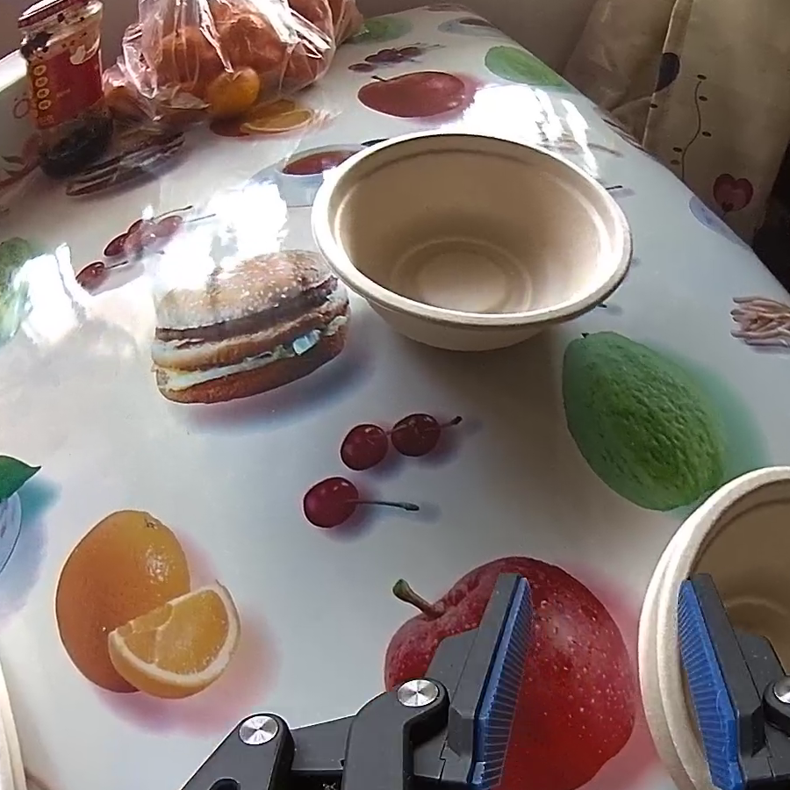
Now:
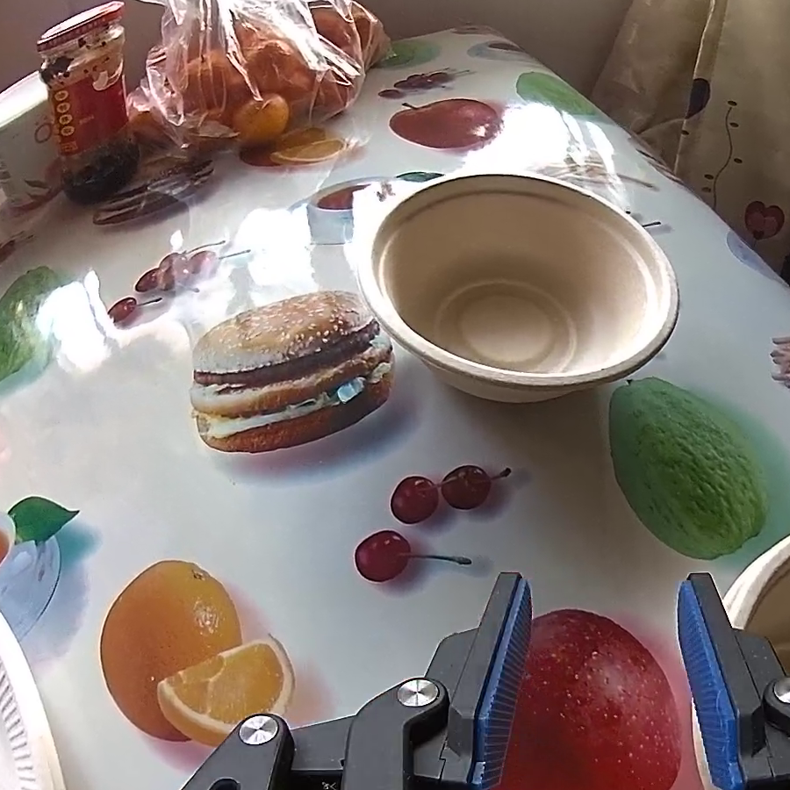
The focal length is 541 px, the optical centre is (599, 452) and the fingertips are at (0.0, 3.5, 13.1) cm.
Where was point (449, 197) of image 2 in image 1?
[408, 155]
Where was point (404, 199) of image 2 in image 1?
[363, 157]
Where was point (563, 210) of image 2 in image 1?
[520, 167]
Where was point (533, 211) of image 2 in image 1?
[491, 170]
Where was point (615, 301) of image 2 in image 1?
[569, 254]
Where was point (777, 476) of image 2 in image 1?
[734, 429]
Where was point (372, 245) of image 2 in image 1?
[329, 199]
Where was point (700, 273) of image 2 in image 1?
[662, 235]
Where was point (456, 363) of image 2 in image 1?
[407, 306]
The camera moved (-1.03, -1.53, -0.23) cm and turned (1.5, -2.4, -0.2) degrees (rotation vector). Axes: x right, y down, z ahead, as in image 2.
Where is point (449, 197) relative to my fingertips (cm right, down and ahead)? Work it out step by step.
In image 1: (408, 155)
Lens distortion: too large to triangulate
Estimated depth ≈ 22.1 cm
Right of the camera ≈ -6.8 cm
Down from the camera ≈ -11.7 cm
From the fingertips = (right, down, depth) - fingertips = (-6.8, -11.7, 22.1) - (0.0, 3.5, 13.1) = (-6.8, -15.2, 9.0) cm
If I closed now, would that point be between the fingertips? no
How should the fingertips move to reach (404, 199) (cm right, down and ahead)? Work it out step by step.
In image 1: (363, 157)
Lens distortion: too large to triangulate
Estimated depth ≈ 20.3 cm
Right of the camera ≈ -8.4 cm
Down from the camera ≈ -10.8 cm
From the fingertips = (right, down, depth) - fingertips = (-8.4, -10.8, 20.3) - (0.0, 3.5, 13.1) = (-8.4, -14.3, 7.2) cm
If I closed now, would that point be between the fingertips? no
